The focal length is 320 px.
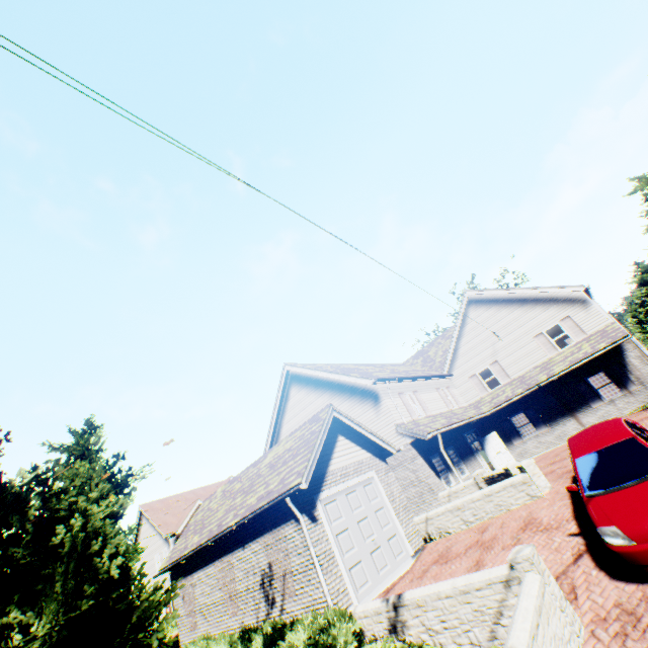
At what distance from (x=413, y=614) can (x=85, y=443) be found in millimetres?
20701

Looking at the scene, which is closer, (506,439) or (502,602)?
(502,602)

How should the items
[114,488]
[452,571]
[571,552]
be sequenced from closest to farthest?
[114,488]
[571,552]
[452,571]

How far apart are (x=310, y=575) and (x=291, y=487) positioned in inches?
95.9

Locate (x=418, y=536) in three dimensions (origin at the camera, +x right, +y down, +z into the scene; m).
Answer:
(3.59, 8.05, 12.30)

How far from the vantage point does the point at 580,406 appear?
19.3 meters

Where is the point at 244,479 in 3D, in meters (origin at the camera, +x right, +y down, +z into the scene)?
(-3.65, 7.13, 14.86)

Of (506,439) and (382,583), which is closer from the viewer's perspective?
(382,583)

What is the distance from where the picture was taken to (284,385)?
21.4 m

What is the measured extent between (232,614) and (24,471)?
36.4 feet

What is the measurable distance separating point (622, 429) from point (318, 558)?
8.44m

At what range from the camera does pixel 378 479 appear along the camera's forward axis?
1280 centimetres

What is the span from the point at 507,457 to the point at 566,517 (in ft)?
43.3

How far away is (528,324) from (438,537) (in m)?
15.4

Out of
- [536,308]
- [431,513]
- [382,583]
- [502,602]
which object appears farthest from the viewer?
[536,308]

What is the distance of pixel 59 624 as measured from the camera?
3.72 m

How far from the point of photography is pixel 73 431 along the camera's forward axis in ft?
67.3

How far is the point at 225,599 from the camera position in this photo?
472 inches

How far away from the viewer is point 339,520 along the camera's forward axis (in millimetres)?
10531

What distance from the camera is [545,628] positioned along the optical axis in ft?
16.4

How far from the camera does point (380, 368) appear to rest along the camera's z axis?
2483 centimetres

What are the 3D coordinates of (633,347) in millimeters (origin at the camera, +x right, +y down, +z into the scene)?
(17169, 1321, 17984)
